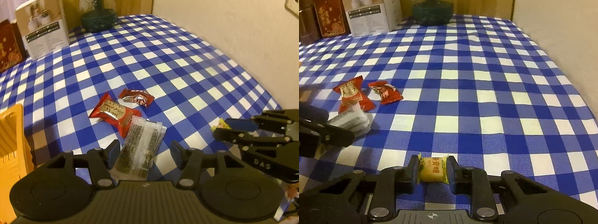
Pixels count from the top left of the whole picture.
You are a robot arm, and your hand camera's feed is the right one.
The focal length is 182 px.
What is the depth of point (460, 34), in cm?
43.1
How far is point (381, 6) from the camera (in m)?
0.417
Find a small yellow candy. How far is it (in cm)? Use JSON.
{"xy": [433, 168], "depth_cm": 13.4}
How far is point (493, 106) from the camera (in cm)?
23.7
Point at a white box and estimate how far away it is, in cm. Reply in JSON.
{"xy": [371, 10], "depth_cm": 42.7}
